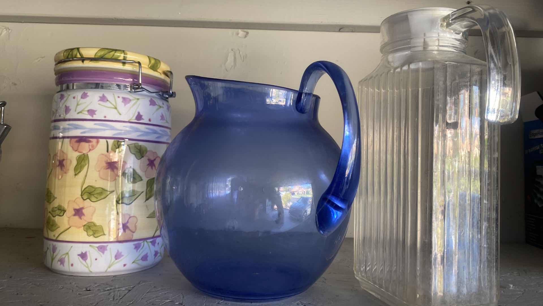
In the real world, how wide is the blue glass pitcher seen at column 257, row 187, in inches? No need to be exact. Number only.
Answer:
7
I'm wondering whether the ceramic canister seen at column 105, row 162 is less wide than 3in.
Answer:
No
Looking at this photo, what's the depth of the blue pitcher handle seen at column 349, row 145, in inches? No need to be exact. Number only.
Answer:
20
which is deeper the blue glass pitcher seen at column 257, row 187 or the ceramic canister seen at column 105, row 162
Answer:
ceramic canister
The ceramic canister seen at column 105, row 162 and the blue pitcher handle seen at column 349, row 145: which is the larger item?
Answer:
ceramic canister
